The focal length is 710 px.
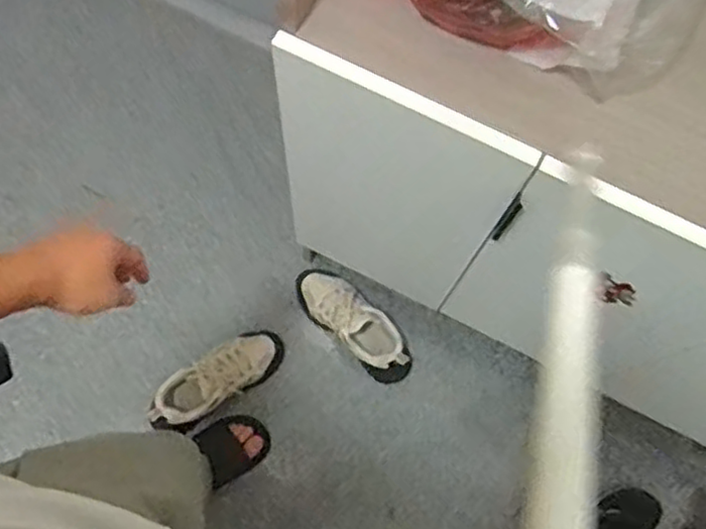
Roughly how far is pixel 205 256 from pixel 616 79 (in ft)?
3.242

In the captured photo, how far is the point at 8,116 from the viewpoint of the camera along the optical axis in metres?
1.636

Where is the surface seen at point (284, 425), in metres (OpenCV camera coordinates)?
(-0.136, 0.321, 1.410)

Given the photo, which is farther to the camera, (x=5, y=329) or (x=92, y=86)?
(x=92, y=86)

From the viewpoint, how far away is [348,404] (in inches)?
55.53

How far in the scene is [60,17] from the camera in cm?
169.5

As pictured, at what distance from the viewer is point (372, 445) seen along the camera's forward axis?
1387 mm

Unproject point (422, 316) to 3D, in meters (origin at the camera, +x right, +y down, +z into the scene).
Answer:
(0.144, 0.108, 1.471)

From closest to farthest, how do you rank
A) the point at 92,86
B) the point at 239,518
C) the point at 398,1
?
the point at 398,1
the point at 239,518
the point at 92,86

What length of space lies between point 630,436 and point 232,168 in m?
0.984

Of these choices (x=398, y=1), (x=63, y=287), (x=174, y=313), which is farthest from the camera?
(x=174, y=313)

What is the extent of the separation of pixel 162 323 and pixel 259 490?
1.317 ft

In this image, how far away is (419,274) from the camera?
4.392 feet

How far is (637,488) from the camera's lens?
4.569ft

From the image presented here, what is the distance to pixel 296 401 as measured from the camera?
141.8 cm

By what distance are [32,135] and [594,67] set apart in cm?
136.9

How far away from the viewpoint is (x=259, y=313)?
145.9 centimetres

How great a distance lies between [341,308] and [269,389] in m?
0.229

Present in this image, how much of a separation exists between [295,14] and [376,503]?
979mm

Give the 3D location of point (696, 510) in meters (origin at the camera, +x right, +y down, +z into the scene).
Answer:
(0.647, 0.462, 1.329)

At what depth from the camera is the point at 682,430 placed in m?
1.357

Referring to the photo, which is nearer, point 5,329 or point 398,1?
point 398,1

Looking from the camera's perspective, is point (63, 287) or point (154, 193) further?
point (154, 193)
